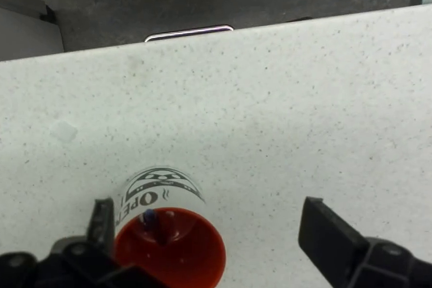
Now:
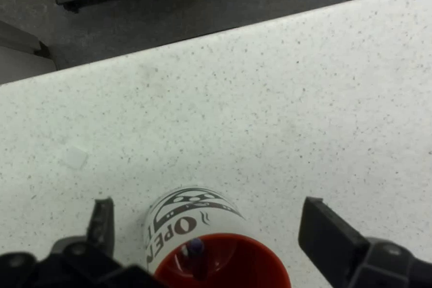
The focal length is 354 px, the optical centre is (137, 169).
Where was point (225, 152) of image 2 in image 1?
[195, 140]
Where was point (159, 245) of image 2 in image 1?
[126, 212]
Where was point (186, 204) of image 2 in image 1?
[154, 181]
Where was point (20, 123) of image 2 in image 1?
[19, 97]
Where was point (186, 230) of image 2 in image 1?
[148, 202]
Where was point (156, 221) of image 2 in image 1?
[128, 193]
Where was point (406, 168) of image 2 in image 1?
[349, 169]
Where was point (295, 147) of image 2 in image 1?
[257, 141]
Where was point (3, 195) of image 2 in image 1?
[0, 157]
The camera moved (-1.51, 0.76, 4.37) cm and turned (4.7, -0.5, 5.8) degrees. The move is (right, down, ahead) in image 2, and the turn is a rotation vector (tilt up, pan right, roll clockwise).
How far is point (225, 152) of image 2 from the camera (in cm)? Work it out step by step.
In image 1: (195, 140)
Lens distortion: small
With the camera's turn undone = (195, 140) rotated by (-4.7, 0.5, -5.8) degrees = (196, 163)
Disparity in x = 196 - 225 = -29 px
Pixels from centre = 196 - 137 = 59 px
Depth = (focal length * move right - pixels from centre * move ahead) / disparity = (354 * (-1.51) - 59 * 4.37) / (-29) = (-534.54 - 257.83) / (-29) = -792.37 / (-29) = 27.3 cm
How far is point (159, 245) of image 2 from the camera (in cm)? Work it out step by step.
In image 1: (126, 212)
Lens distortion: small
With the camera's turn undone = (126, 212) rotated by (-4.7, 0.5, -5.8) degrees = (135, 243)
Disparity in x = 135 - 159 = -24 px
Pixels from centre = 135 - 137 = -2 px
Depth = (focal length * move right - pixels from centre * move ahead) / disparity = (354 * (-1.51) - (-2) * 4.37) / (-24) = (-534.54 - (-8.74)) / (-24) = -525.8 / (-24) = 21.9 cm
